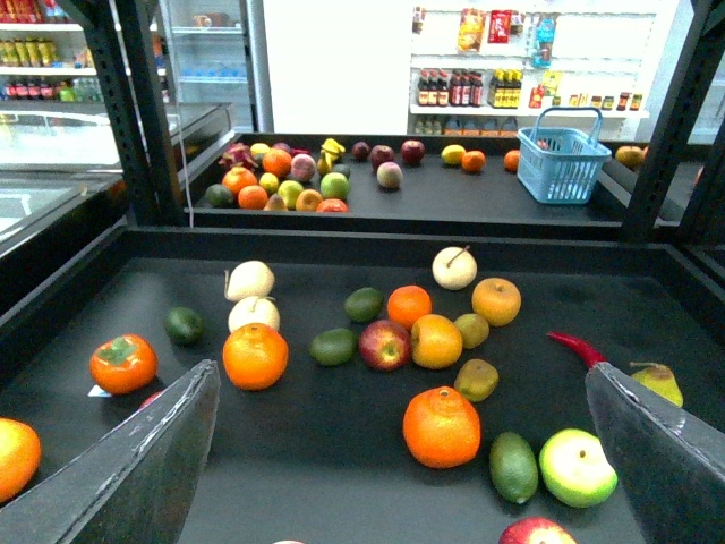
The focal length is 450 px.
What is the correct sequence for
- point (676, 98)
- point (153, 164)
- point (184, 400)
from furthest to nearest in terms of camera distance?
1. point (153, 164)
2. point (676, 98)
3. point (184, 400)

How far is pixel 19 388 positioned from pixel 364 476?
54.2 cm

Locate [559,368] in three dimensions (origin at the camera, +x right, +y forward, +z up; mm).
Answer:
(309, 708, -144)

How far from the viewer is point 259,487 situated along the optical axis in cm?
54.0

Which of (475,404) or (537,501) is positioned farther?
(475,404)

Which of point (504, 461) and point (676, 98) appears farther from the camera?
point (676, 98)

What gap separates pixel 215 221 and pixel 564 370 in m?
0.792

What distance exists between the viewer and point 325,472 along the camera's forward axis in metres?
0.557

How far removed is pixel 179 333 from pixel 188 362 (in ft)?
0.158

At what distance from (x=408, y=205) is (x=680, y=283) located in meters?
0.655

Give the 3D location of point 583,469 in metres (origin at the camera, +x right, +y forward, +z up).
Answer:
(0.250, 0.506, -0.218)

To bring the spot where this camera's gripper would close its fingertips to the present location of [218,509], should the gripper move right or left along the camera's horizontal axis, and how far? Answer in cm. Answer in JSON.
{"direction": "left", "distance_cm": 17.5}

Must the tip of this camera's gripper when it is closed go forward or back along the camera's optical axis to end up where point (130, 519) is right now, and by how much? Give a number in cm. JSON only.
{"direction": "back", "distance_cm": 3.1}

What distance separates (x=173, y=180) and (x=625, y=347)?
0.959m

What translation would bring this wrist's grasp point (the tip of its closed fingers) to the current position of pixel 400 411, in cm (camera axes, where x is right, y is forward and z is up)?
(4.5, 53.6, -16.7)

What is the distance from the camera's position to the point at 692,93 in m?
0.811

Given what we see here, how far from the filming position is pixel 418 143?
1.550 m

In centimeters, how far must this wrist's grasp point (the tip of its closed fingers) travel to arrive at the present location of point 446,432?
46.4

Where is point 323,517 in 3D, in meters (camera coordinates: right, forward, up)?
(-0.045, 0.510, -0.273)

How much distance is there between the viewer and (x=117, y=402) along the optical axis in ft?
2.140

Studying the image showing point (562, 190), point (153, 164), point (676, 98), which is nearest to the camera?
point (676, 98)

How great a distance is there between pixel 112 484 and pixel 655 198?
1.083m

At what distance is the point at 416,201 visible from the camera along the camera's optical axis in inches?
50.28

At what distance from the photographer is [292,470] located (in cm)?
55.9

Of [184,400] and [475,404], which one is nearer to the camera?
[184,400]

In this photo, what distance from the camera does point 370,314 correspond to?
79.6 cm

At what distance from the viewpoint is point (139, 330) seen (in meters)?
0.796
